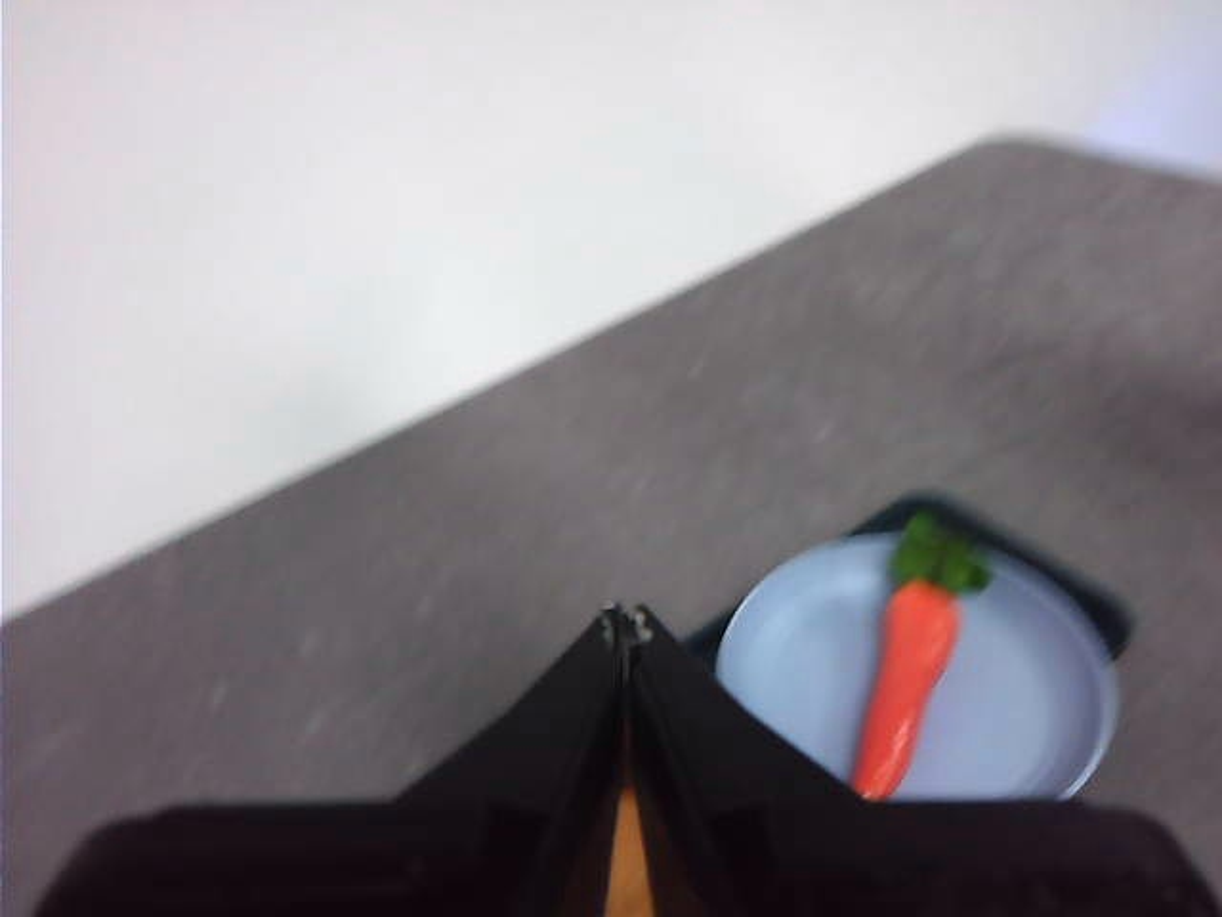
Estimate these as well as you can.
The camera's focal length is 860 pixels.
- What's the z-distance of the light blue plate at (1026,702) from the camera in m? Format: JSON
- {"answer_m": 0.481}
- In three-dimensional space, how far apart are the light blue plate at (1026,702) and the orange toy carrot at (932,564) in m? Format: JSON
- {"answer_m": 0.091}
